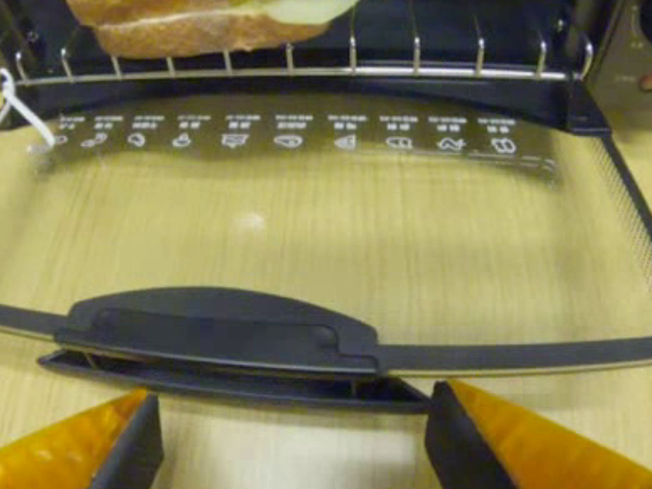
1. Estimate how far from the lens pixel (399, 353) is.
0.138 metres
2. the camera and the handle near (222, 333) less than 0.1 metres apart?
no
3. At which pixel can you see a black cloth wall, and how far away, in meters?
I can't tell, because I don't see any black cloth wall.
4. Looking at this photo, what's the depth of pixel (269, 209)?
0.209 metres
